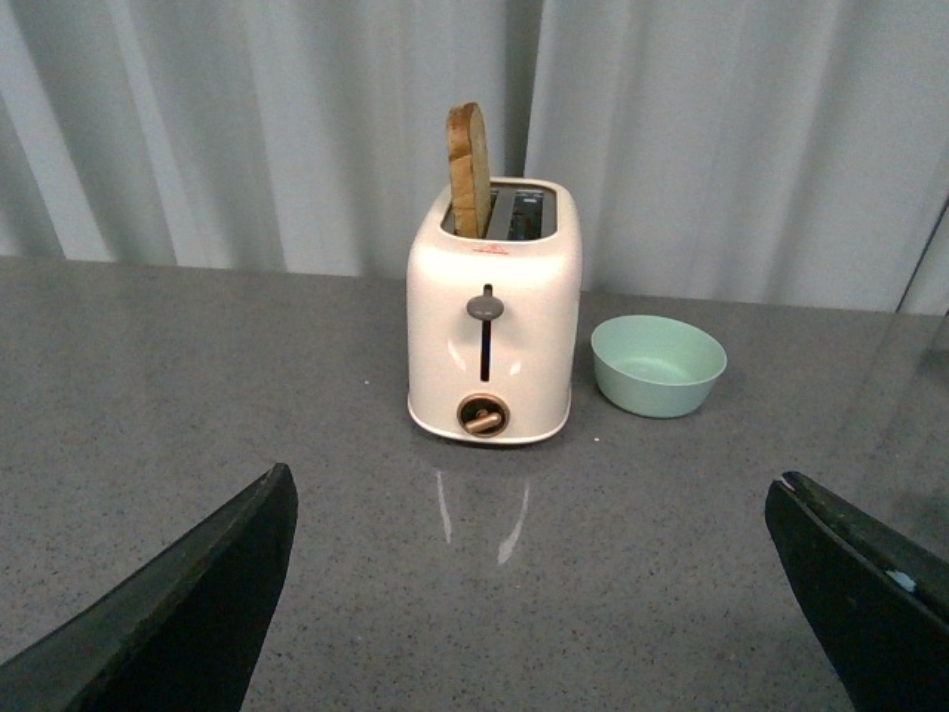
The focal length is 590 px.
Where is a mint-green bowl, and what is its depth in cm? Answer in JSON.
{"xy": [657, 364], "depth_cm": 58.9}
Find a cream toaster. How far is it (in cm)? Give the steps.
Pixel: (493, 303)
Edge pixels: (408, 311), (577, 311)
Apparent size = 577 - 408 = 169 px
Actual size ≈ 12.0 cm
Depth = focal length * actual size / apparent size = 590 * 12.0 / 169 = 41.9 cm
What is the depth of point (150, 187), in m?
0.729
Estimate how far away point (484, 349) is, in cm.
41.1
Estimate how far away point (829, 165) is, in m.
0.636
